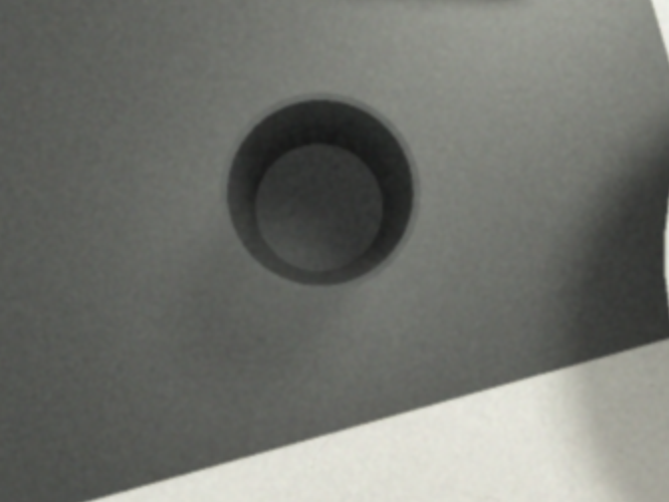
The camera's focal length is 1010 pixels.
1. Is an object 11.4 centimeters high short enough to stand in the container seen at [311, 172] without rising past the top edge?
no
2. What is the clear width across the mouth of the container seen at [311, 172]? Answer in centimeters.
5.0
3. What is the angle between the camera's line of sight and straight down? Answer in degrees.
1
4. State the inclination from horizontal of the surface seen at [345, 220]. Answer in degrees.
0
